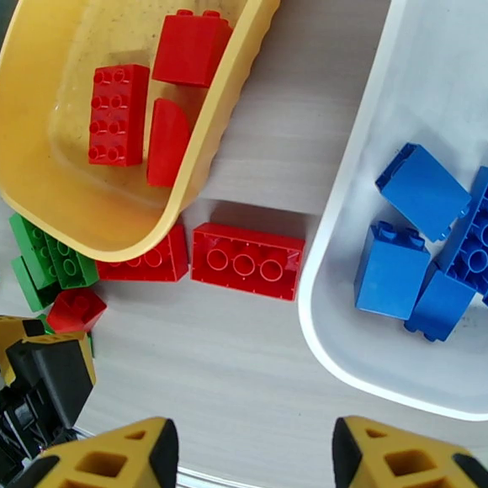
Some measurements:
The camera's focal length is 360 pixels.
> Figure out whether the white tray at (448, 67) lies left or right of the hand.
right
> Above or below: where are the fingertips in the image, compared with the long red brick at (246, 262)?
Below.
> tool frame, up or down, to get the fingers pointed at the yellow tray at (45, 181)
up
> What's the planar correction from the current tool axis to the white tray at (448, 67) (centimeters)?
right by 10.2; up by 11.0
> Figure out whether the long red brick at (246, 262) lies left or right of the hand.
left
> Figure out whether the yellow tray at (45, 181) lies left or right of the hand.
left
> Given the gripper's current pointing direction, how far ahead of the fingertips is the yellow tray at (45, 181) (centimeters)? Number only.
14.7
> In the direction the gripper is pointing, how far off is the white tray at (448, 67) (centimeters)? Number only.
12.8
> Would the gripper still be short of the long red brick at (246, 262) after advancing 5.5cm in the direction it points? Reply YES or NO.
YES.
